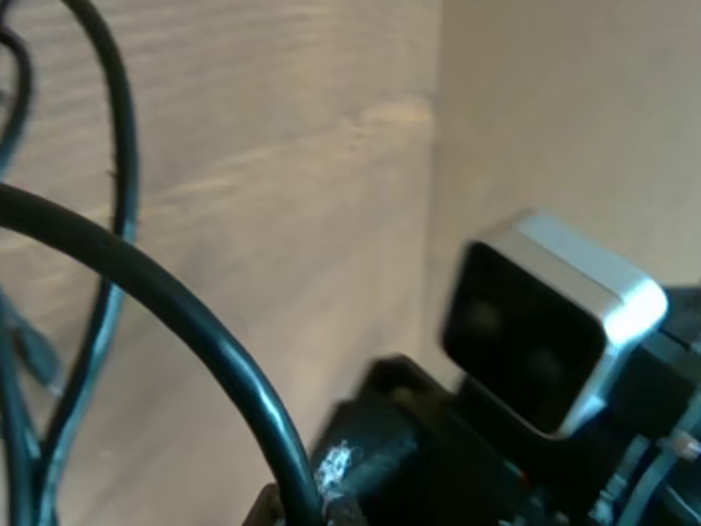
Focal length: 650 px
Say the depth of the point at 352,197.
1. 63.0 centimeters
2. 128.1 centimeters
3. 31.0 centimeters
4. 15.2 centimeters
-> 1. 63.0 centimeters
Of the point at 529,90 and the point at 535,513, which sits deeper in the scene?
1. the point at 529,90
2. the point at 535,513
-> 1. the point at 529,90
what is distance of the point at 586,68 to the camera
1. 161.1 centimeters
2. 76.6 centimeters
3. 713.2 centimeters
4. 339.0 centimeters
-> 2. 76.6 centimeters
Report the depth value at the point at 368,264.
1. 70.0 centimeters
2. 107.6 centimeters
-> 1. 70.0 centimeters
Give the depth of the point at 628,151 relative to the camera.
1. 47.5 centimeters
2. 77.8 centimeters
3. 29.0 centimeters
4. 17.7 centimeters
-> 2. 77.8 centimeters
